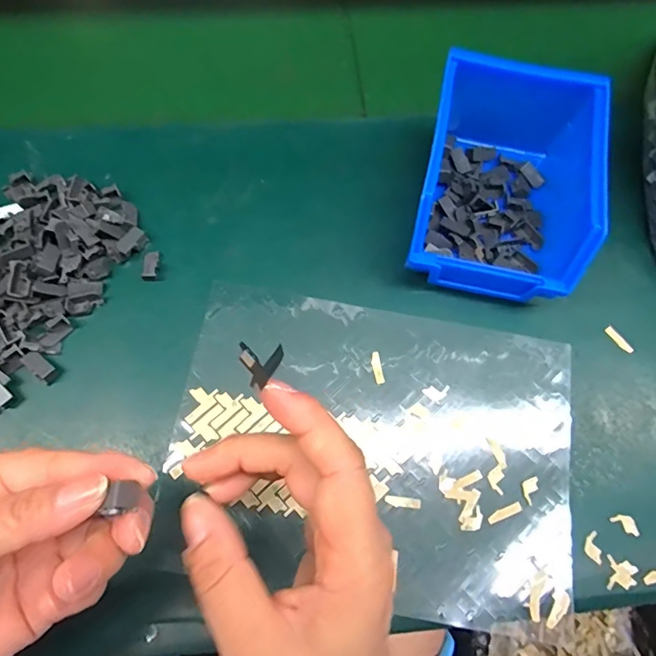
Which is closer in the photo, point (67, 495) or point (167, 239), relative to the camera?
point (67, 495)

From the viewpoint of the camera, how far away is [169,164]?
0.371 meters

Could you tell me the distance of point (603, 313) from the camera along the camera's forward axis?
34.0cm

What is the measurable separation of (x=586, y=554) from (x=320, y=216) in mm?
278

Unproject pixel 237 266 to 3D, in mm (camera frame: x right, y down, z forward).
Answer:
(-64, -44, 343)

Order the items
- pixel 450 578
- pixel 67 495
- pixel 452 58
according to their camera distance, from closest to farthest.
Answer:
pixel 67 495 → pixel 450 578 → pixel 452 58

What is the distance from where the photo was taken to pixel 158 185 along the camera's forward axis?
0.362m

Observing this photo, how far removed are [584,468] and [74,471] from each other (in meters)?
0.290

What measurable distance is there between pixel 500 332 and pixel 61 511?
27.7cm

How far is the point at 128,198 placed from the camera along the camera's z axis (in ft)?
1.165

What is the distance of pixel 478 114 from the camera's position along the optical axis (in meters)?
0.353

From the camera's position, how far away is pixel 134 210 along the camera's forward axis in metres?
0.347

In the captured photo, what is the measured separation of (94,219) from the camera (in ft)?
1.113

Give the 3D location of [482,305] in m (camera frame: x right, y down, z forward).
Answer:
(0.109, -0.016, 0.340)

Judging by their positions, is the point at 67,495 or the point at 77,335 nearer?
the point at 67,495

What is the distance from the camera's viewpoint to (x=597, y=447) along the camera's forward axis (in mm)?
311

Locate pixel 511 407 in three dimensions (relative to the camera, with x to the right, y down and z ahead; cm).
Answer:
(12.0, 5.2, 31.5)

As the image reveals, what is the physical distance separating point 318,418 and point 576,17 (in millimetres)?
470

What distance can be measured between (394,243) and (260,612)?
261 millimetres

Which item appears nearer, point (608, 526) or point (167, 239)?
point (608, 526)

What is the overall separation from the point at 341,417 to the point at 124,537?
0.531ft

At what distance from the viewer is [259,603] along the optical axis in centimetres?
15.5

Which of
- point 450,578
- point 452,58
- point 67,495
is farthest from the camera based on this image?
point 452,58
